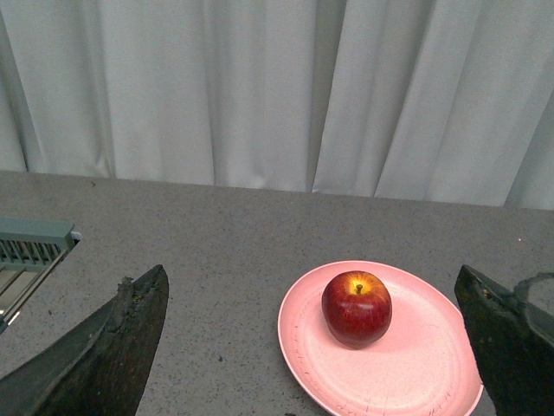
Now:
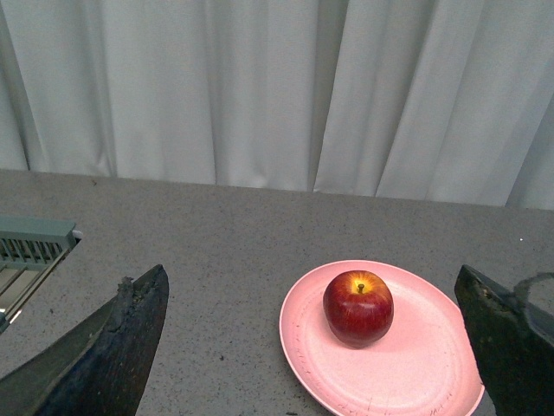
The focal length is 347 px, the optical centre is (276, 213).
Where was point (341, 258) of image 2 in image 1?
[340, 259]
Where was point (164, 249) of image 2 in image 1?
[162, 250]
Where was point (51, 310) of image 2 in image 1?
[49, 312]
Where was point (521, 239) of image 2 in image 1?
[520, 239]
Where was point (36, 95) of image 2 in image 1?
[35, 96]
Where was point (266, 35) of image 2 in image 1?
[264, 36]
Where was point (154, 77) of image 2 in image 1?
[152, 78]
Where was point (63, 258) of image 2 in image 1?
[62, 259]
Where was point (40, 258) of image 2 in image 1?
[38, 259]
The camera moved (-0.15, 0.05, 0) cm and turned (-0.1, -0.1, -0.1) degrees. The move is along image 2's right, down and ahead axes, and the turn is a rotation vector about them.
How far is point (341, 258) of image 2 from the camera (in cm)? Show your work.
Match in image 1: (340, 259)
Lens distortion: small
Corrected for the turn = (340, 259) rotated by (0.1, 0.1, 0.1) degrees = (341, 259)
Shift in y = 259 - 258 = 1 px, too small to triangulate
Depth by eye: about 54.4 cm
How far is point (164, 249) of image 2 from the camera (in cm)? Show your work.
Match in image 1: (162, 250)
Lens distortion: small
Corrected for the turn = (162, 250) rotated by (0.1, 0.1, 0.1) degrees = (163, 249)
Shift in x = 163 - 164 = -1 px, too small to triangulate
Depth by eye: about 55.1 cm
